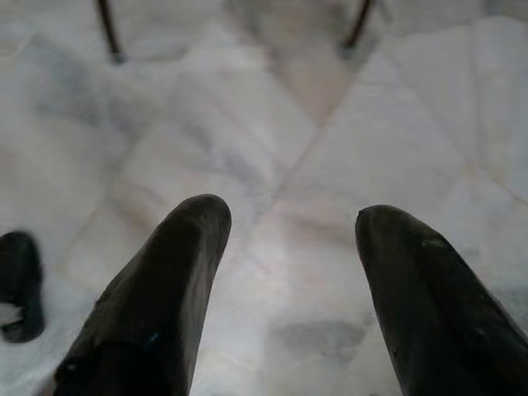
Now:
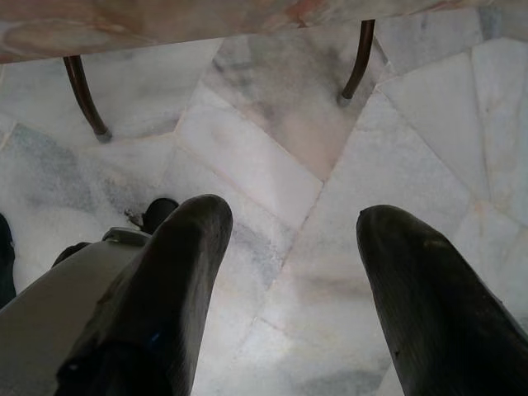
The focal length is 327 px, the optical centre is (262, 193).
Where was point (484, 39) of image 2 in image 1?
[487, 14]
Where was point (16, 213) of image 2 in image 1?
[23, 116]
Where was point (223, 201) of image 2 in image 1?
on the gripper
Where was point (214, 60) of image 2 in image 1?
[228, 0]
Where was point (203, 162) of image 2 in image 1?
[206, 92]
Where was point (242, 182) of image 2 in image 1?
[241, 116]
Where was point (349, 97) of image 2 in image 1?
[351, 48]
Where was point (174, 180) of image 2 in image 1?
[177, 105]
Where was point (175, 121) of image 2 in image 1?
[185, 50]
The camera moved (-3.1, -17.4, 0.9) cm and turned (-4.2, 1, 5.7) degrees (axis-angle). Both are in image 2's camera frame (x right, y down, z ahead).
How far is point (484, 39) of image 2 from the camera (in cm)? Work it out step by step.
Same point in image 1: (487, 14)
Lens distortion: small
Without the rotation = (487, 14) rotated by (4.2, -1, -5.7) degrees = (468, -39)
Disparity in y = -39 - 39 = -78 px
Pixels from centre = -39 - 193 = -232 px
Depth = (focal length · move down - pixels from centre · move ahead) / disparity = (327 · (-17.4) - (-232) · 0.9) / (-78) = (-5689.8 - (-208.8)) / (-78) = -5481 / (-78) = 70.3 cm
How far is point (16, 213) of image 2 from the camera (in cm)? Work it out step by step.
Same point in image 1: (23, 116)
Lens distortion: small
Without the rotation = (23, 116) rotated by (4.2, -1, -5.7) degrees = (2, 114)
Disparity in y = 114 - 213 = -99 px
Pixels from centre = 114 - 193 = -79 px
Depth = (focal length · move down - pixels from centre · move ahead) / disparity = (327 · (-17.4) - (-79) · 0.9) / (-99) = (-5689.8 - (-71.1)) / (-99) = -5618.7 / (-99) = 56.8 cm
